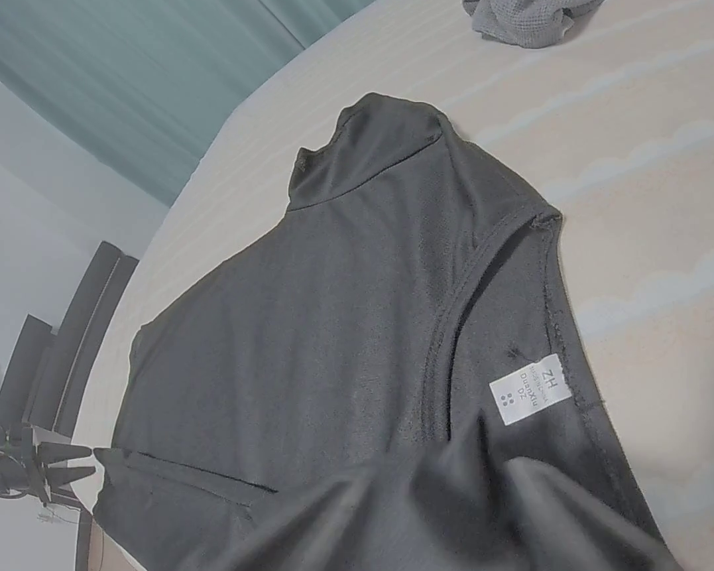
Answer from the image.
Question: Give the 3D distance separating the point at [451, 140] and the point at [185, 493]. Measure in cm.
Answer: 33.8

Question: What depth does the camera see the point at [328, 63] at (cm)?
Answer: 69.8

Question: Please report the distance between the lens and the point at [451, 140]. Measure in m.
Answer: 0.209

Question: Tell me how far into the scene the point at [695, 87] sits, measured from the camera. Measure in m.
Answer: 0.121

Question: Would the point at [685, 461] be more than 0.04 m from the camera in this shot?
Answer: Yes

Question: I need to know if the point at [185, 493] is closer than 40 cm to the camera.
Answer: Yes

